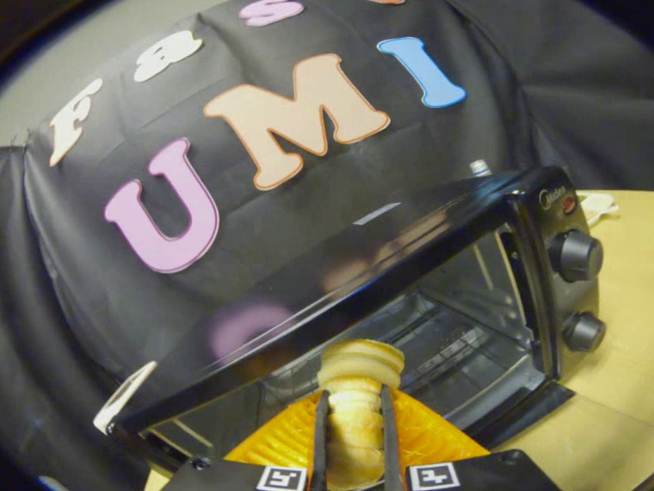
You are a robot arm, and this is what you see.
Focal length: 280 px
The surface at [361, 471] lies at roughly 7cm from the camera.
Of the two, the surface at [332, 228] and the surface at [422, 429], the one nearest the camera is the surface at [422, 429].
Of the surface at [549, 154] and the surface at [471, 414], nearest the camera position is the surface at [471, 414].
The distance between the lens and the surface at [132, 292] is 58cm.
